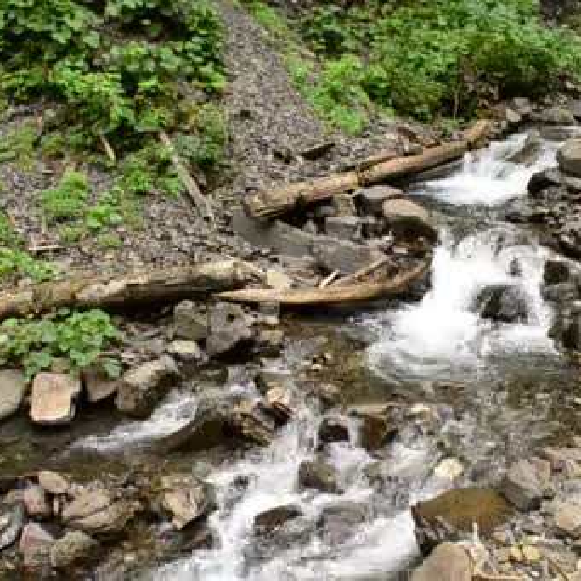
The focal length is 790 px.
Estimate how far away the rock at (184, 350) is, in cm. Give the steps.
Edge pixels: (166, 348), (202, 353)
Actual size ≈ 31.2 cm
Apparent size = √((202 − 166)² + (353 − 348)²) = 36 px
Depth = focal length × actual size ÷ apparent size = 790 × 31.2 ÷ 36 = 684.7 cm
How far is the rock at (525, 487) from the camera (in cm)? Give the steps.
Edge pixels: (525, 459), (525, 510)
Actual size ≈ 34.0 cm
Apparent size = 510 − 459 = 51 px
Depth = focal length × actual size ÷ apparent size = 790 × 34.0 ÷ 51 = 526.7 cm
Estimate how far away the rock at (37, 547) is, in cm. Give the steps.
Edge pixels: (36, 522), (36, 566)
Actual size ≈ 27.4 cm
Apparent size = 566 − 522 = 44 px
Depth = focal length × actual size ÷ apparent size = 790 × 27.4 ÷ 44 = 492.0 cm
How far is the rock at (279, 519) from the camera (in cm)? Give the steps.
Edge pixels: (254, 530), (298, 506)
Actual size ≈ 33.5 cm
Apparent size = √((298 − 254)² + (530 − 506)²) = 50 px
Depth = focal length × actual size ÷ apparent size = 790 × 33.5 ÷ 50 = 529.3 cm
